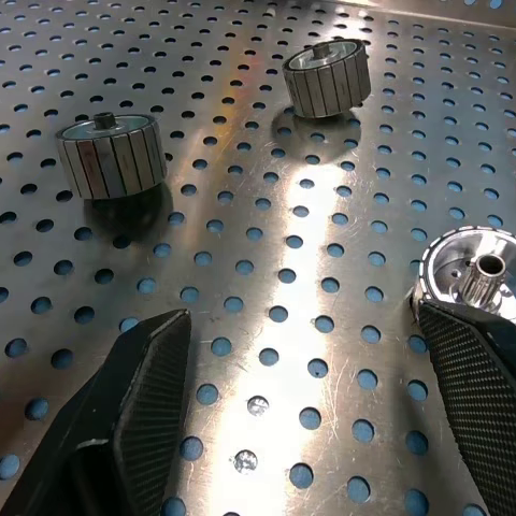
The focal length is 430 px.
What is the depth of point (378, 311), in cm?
13.9
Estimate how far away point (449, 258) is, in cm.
13.3
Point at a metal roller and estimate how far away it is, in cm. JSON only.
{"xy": [112, 156], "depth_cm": 14.2}
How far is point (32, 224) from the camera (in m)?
0.156
